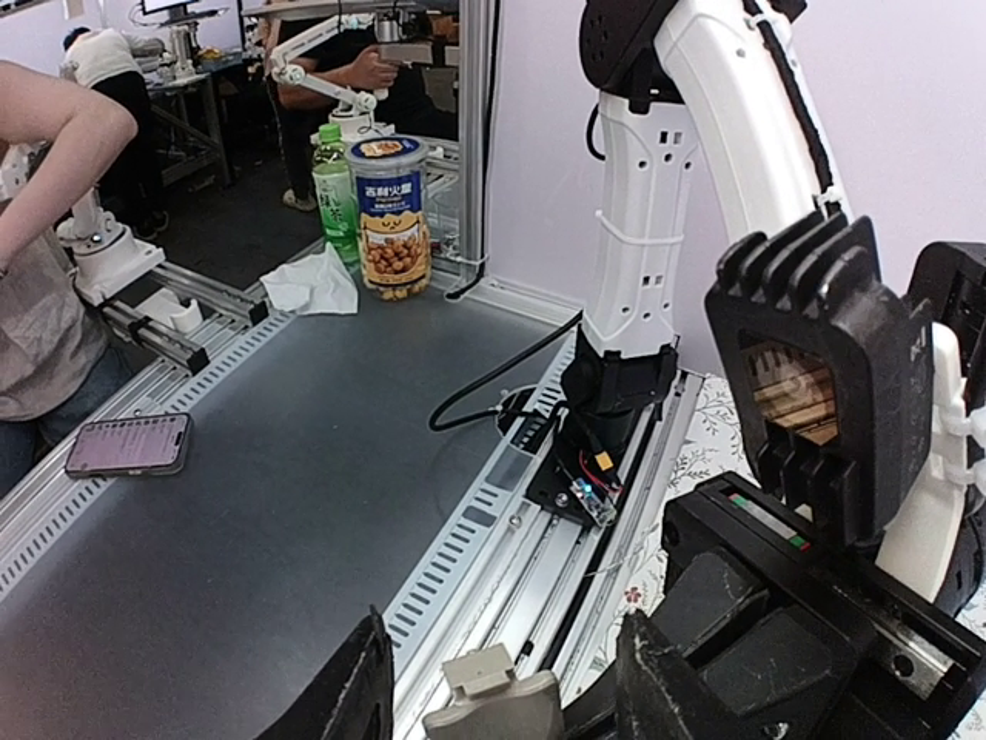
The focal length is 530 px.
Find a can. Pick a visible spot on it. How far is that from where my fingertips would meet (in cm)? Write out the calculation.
Where the fingertips would meet: pixel (502, 634), depth ~ 9.3 cm
Can: pixel (389, 165), depth ~ 56.8 cm
Ahead = object depth - fingertip depth = 56.8 - 9.3 = 47.5 cm
Right of the fingertips ~ -12.4 cm
Down from the fingertips ~ -28.3 cm
Straight-line distance = sqrt(ahead**2 + right**2 + down**2) = sqrt(47.5**2 + (-12.4)**2 + (-28.3)**2) = 56.7 cm
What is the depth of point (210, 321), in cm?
65.8
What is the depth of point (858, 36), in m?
0.35
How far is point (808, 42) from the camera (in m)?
0.38
